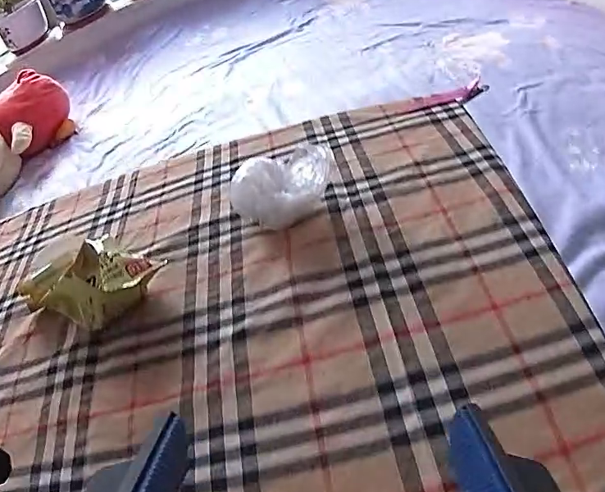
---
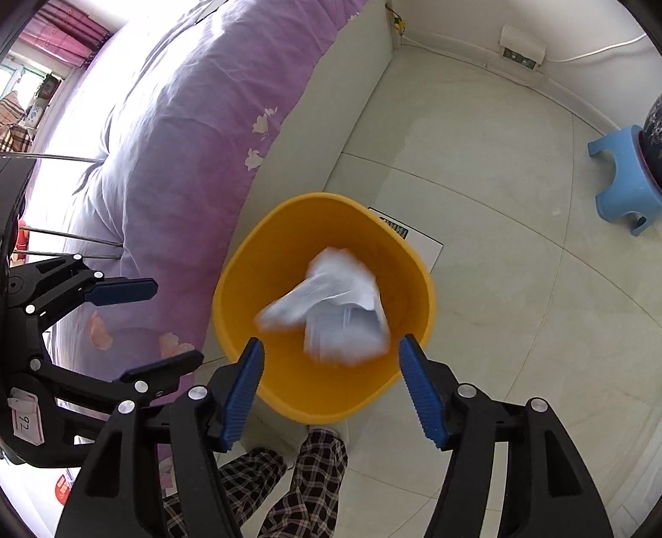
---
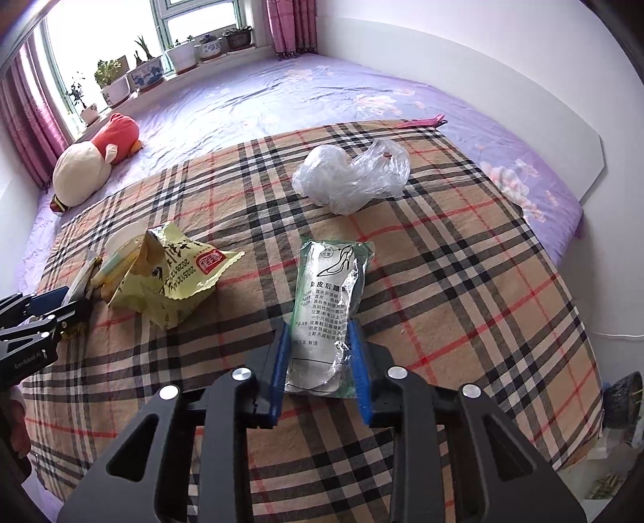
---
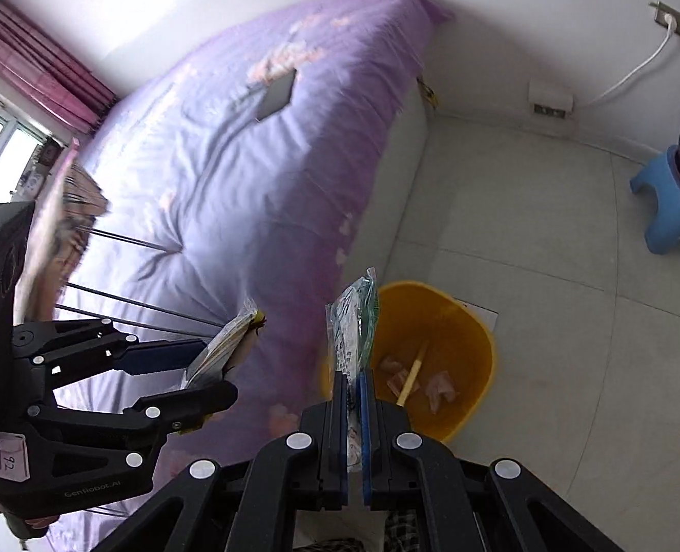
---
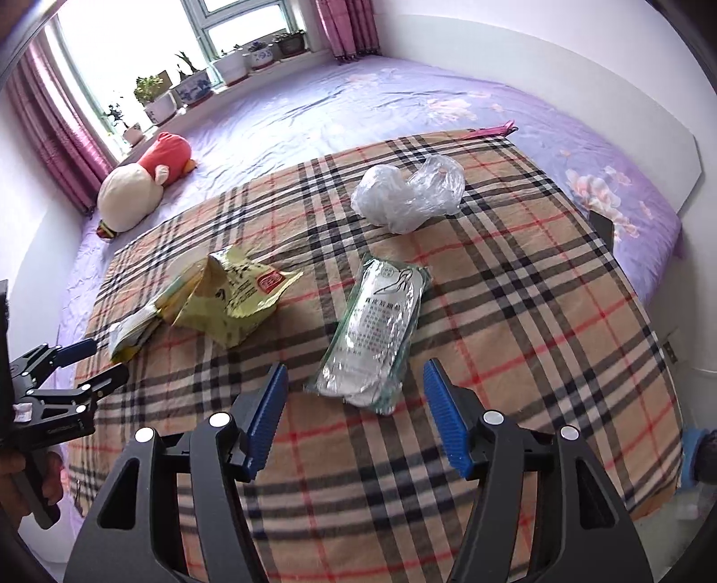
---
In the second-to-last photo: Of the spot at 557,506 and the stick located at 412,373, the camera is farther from the stick located at 412,373.
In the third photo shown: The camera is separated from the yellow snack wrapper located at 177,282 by 0.119 meters.
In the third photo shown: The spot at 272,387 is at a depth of 0.073 meters.
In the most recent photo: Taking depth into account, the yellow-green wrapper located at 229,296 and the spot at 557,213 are 0.253 meters apart.
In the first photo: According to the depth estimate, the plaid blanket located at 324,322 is 0.269 meters from the camera.
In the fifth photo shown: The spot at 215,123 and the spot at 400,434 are 1.627 meters apart.
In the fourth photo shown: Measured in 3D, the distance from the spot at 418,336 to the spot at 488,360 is 0.218 meters.
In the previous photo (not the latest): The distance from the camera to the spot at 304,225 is 0.426 meters.
